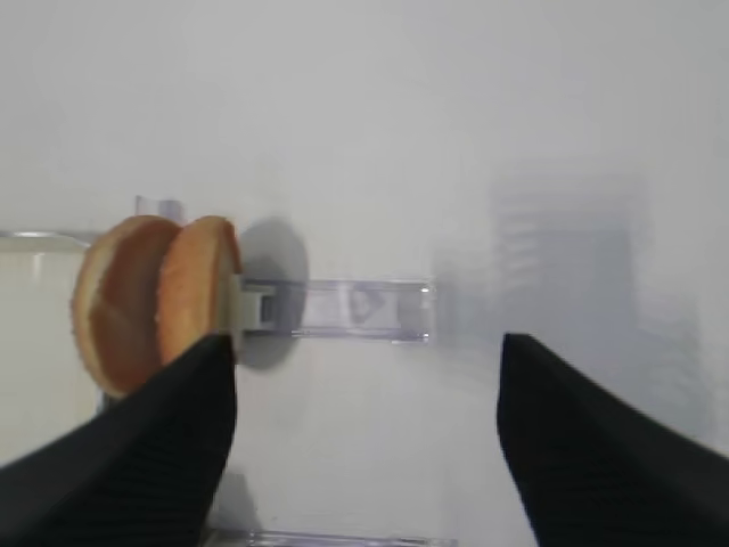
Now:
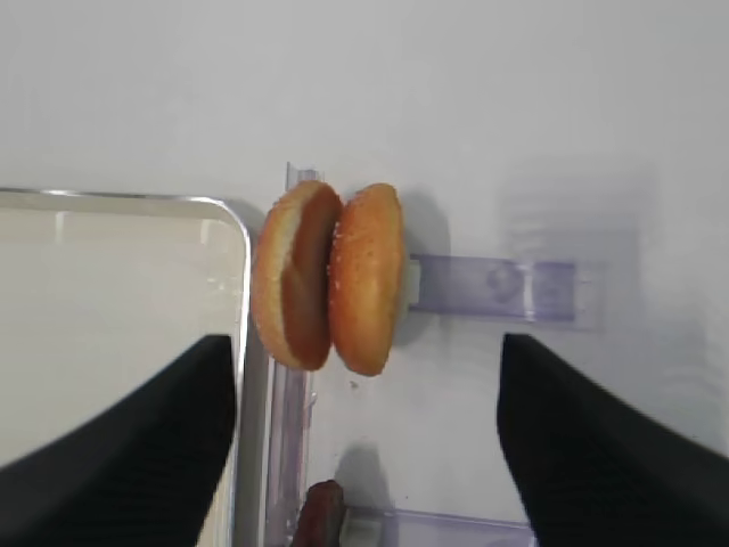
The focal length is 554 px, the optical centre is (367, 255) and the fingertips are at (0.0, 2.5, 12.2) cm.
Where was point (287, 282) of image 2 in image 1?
[100, 318]
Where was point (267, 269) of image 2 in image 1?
[80, 306]
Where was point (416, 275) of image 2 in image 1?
[253, 302]
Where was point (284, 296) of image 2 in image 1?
[96, 332]
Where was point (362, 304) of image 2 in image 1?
[175, 336]
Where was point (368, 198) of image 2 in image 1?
[187, 232]
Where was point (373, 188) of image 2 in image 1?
[198, 222]
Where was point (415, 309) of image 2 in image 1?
[269, 334]
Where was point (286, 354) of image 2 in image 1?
[109, 388]
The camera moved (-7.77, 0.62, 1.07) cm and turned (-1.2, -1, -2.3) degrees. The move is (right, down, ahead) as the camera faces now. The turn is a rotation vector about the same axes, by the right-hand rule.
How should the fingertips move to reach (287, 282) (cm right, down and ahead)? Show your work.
In image 1: (100, 318)
Lens distortion: small
Corrected for the turn = (100, 318) rotated by (1.2, 1, 2.3) degrees = (110, 295)
Parallax in x = 110 - 287 = -177 px
Pixels from centre = 110 - 367 = -257 px
Depth = (focal length · move right - pixels from centre · move ahead) / parallax = (554 · (-7.77) - (-257) · 1.07) / (-177) = (-4304.58 - (-274.99)) / (-177) = -4029.59 / (-177) = 22.8 cm
Right of the camera = (x - centre x) · depth / focal length = (287 - 367) · 22.8 / 554 = -3.3 cm
Down from the camera = (y - centre y) · depth / focal length = (282 - 255) · 22.8 / 554 = 1.1 cm
Offset = (right, down, depth) - fingertips = (-3.3, 1.1, 22.8) - (0.0, 2.5, 12.2) = (-3.3, -1.4, 10.6) cm
Between the fingers? no
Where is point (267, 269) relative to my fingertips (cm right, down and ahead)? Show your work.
In image 1: (80, 306)
Lens distortion: small
Corrected for the turn = (80, 306) rotated by (1.2, 1, 2.3) degrees = (91, 283)
Parallax in x = 91 - 267 = -176 px
Pixels from centre = 91 - 367 = -276 px
Depth = (focal length · move right - pixels from centre · move ahead) / parallax = (554 · (-7.77) - (-276) · 1.07) / (-176) = (-4304.58 - (-295.32)) / (-176) = -4009.26 / (-176) = 22.8 cm
Right of the camera = (x - centre x) · depth / focal length = (267 - 367) · 22.8 / 554 = -4.1 cm
Down from the camera = (y - centre y) · depth / focal length = (269 - 255) · 22.8 / 554 = 0.6 cm
Offset = (right, down, depth) - fingertips = (-4.1, 0.6, 22.8) - (0.0, 2.5, 12.2) = (-4.1, -1.9, 10.6) cm
Between the fingers? no
